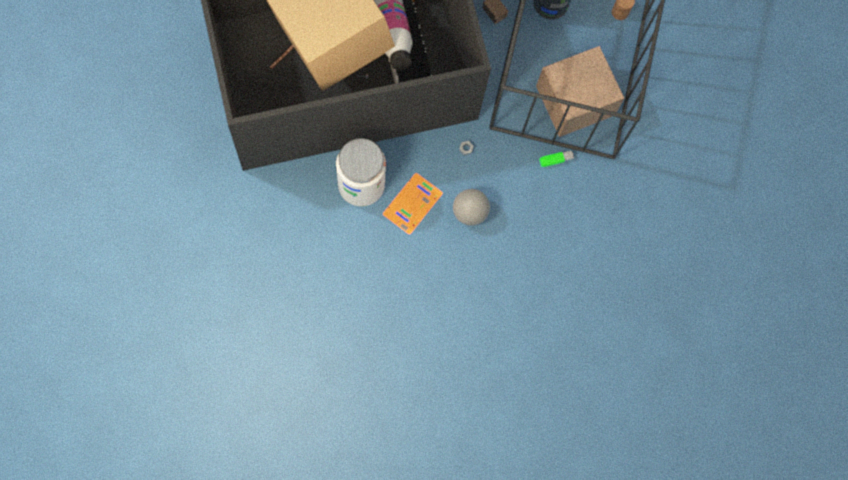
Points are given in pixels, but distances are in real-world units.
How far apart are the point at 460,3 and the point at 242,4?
14.01 inches

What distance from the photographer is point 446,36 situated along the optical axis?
2.065 metres

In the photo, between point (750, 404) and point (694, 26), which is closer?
point (750, 404)

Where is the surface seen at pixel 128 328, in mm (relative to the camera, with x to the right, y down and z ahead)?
(-445, 133, 1934)

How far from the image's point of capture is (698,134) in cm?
204.7

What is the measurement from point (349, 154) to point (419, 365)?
1.106 ft

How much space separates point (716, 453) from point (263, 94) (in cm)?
89.1

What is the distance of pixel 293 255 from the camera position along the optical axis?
1.971m

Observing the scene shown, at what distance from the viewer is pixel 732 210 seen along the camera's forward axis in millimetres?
2019

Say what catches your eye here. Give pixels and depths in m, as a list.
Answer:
- ball (471, 207): 1.944 m
- jar (361, 172): 1.869 m

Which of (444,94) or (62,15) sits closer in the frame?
(444,94)

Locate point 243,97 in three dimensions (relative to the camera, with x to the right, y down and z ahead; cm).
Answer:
(-28.5, -22.5, 202.6)

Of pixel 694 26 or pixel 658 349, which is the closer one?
pixel 658 349

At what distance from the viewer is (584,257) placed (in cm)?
199.0

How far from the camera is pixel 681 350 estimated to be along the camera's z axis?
77.25 inches

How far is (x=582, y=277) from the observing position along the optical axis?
1.983 metres

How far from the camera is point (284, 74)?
2.038 m

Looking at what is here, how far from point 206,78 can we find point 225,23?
97 mm
